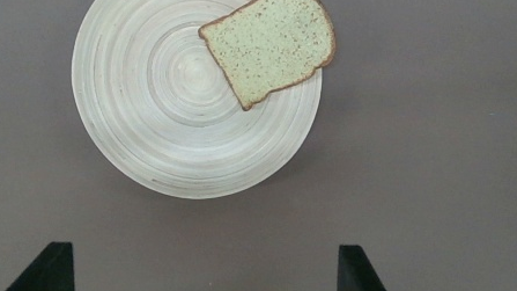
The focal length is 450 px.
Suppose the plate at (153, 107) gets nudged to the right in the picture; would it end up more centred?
Yes
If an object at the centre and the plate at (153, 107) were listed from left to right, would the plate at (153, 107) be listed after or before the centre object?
Before
